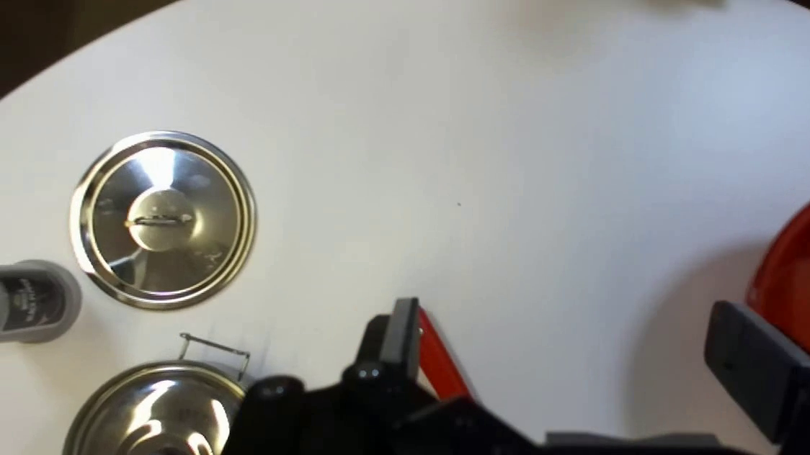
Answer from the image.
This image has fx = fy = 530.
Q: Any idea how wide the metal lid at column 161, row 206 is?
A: About 10.3 centimeters
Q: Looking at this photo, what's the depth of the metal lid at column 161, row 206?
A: About 30.5 centimeters
